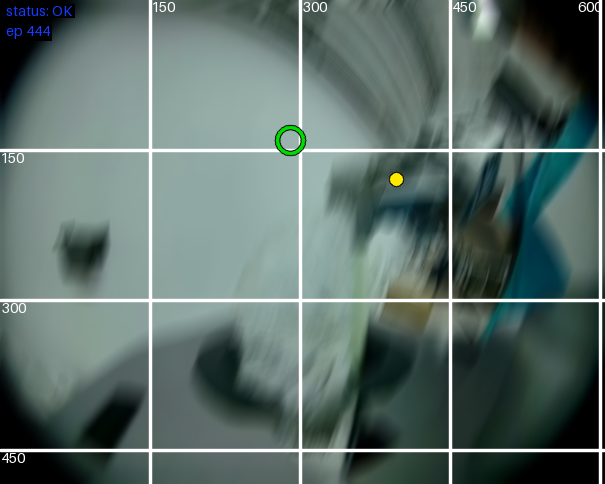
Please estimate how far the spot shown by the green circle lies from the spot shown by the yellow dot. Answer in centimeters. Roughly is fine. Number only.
81
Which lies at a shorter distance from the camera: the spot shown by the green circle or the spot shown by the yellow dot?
spot shown by the yellow dot
